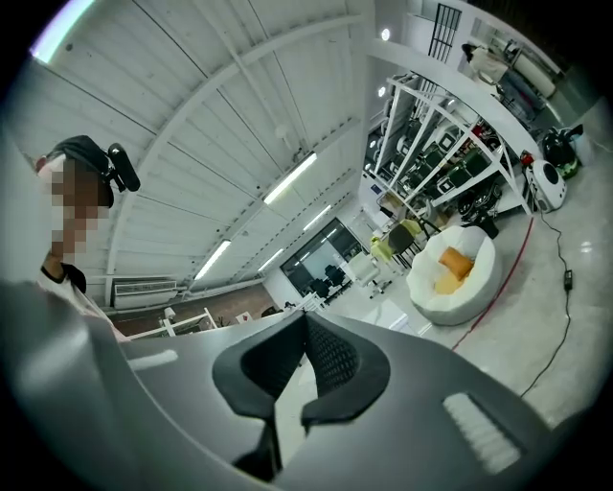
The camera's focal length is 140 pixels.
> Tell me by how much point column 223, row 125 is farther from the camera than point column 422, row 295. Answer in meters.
0.27 m
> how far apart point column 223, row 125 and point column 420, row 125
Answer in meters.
2.35 m
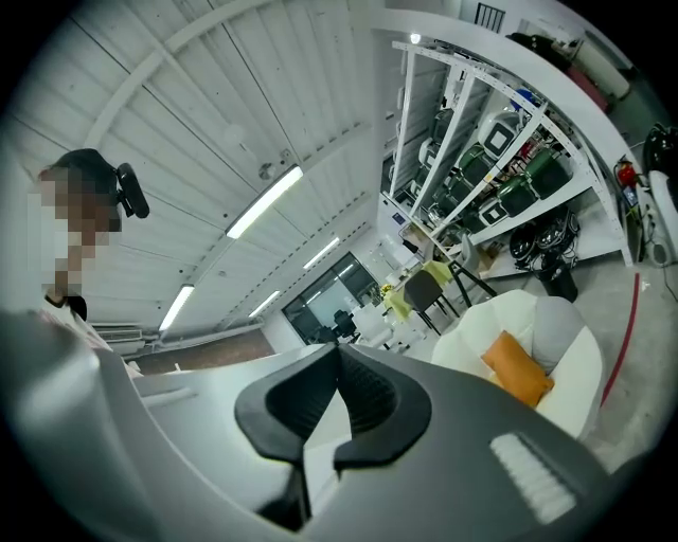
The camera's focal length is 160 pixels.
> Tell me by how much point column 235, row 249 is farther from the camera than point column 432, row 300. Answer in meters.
0.80 m
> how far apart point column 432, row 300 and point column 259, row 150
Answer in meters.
2.60 m
